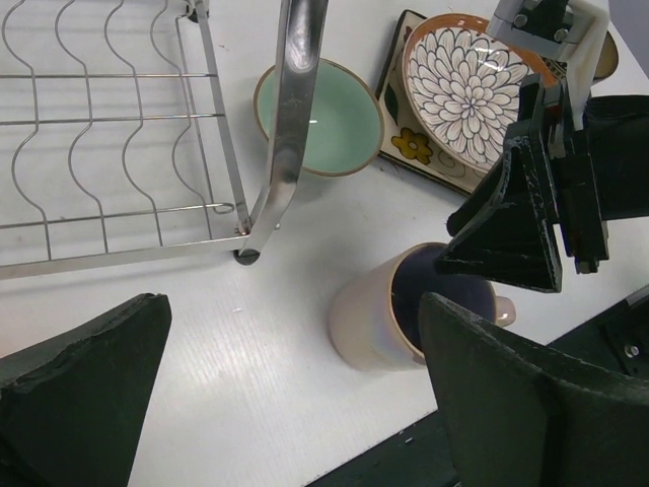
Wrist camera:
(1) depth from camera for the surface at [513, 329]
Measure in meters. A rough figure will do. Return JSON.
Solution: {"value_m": 0.46}
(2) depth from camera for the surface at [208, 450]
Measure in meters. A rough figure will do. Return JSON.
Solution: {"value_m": 0.33}
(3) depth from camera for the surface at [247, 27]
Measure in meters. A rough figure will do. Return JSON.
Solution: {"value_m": 0.47}
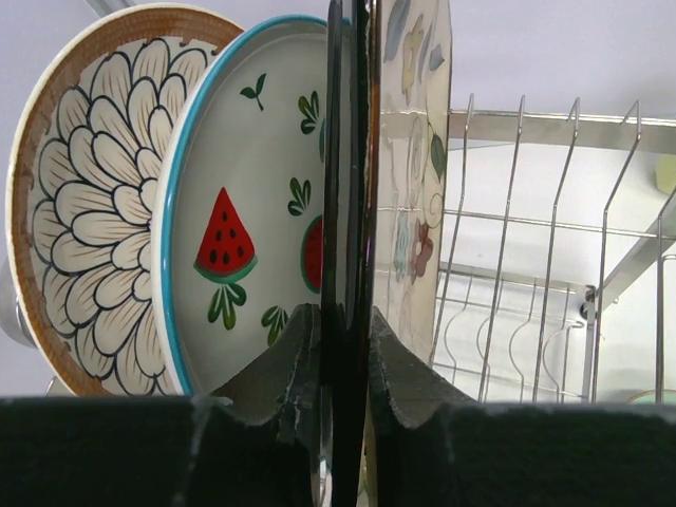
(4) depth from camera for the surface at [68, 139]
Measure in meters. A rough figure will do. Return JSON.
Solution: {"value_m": 0.17}
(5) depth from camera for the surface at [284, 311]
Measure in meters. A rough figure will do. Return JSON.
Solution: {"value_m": 0.19}
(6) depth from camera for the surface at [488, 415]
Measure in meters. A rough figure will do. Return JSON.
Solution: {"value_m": 0.03}
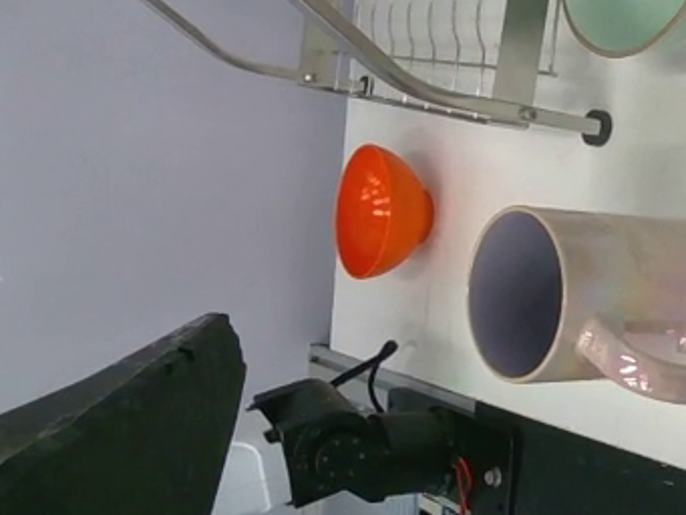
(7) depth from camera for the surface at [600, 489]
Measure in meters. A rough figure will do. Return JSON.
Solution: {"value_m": 0.52}
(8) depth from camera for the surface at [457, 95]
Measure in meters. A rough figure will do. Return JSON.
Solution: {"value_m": 0.49}
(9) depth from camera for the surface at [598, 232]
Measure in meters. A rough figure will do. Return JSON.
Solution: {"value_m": 0.40}
